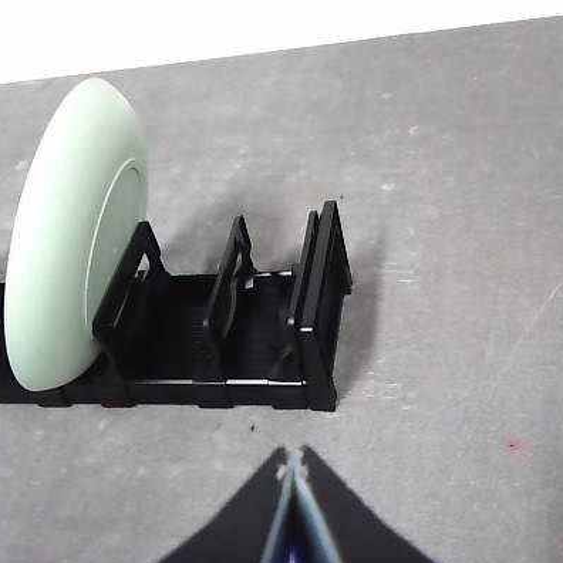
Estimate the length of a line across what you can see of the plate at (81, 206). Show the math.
Physical span ≈ 18.1 cm
Edges: (23, 385), (119, 92)
Apparent span = √((119 - 23)² + (385 - 92)²) = 308 px
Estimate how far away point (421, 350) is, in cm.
43.2
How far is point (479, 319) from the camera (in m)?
0.437
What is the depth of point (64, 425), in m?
0.450
